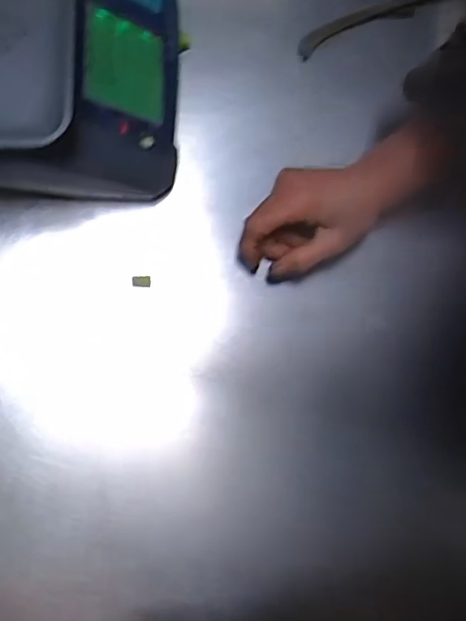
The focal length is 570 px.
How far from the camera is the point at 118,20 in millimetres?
456

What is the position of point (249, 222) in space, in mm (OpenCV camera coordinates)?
(12, -77, 478)

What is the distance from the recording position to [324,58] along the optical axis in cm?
56.0

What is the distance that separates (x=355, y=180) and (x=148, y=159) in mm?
173

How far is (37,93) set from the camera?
386mm

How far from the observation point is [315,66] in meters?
0.559

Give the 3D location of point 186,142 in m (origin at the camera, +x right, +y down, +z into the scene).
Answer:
(-0.045, -0.162, 0.521)

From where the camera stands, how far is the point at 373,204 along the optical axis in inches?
19.02

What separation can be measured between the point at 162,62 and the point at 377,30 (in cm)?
22.5

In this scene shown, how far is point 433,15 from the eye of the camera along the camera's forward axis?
0.569m

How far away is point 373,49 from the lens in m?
0.565

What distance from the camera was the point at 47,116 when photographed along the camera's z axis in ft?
1.259

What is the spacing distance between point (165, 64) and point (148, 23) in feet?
0.133

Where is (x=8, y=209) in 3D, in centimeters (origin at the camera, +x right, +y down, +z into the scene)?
(-20.3, -9.2, 48.2)

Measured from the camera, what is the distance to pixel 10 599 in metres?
0.463

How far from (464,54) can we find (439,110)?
42 millimetres

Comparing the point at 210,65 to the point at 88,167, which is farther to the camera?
the point at 210,65

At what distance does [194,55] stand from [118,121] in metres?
0.149

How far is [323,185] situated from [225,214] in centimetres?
9.4

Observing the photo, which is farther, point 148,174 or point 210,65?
point 210,65
